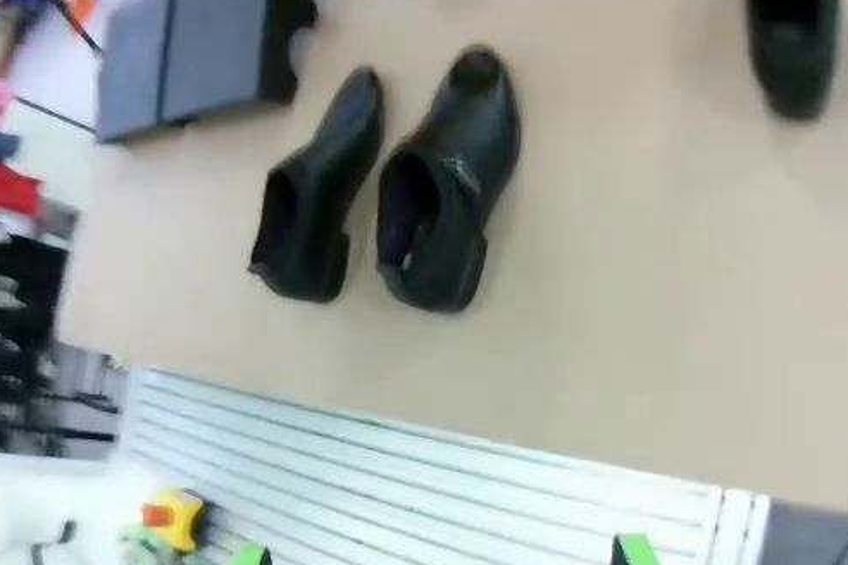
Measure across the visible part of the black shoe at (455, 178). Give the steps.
Physical size ≈ 10.0 cm
Edges: (390, 158), (499, 192)
Size in pixels = √((499 - 390)² + (192 - 158)²) = 114 px
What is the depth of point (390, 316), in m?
0.61
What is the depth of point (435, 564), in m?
0.70
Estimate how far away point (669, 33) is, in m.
0.49
